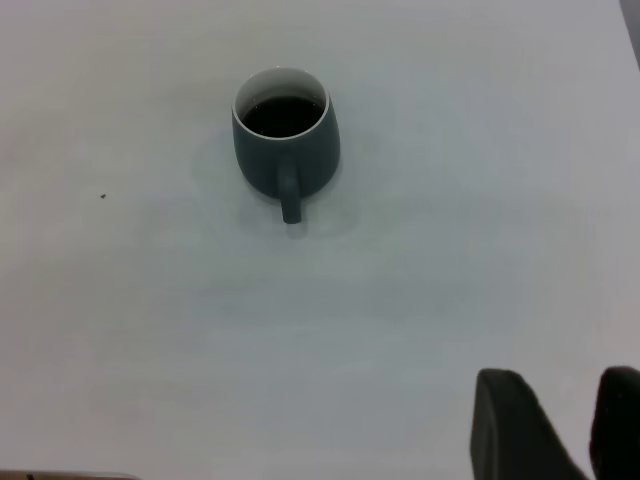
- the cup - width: 8.9cm
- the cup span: 13.9cm
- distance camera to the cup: 49.4cm
